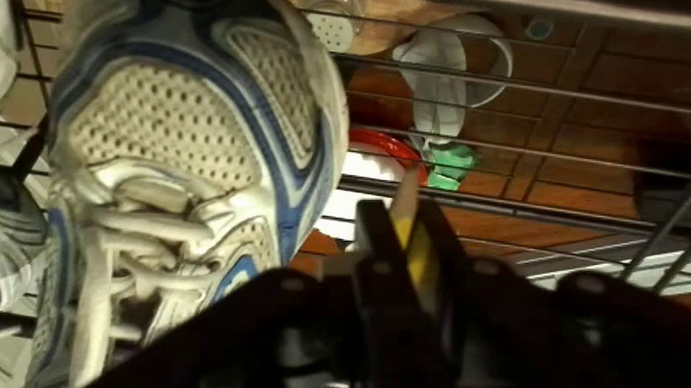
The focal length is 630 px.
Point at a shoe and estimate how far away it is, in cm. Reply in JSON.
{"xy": [197, 139], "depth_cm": 18.4}
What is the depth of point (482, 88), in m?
0.577
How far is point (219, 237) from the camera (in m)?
0.218
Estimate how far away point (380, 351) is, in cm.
9.3
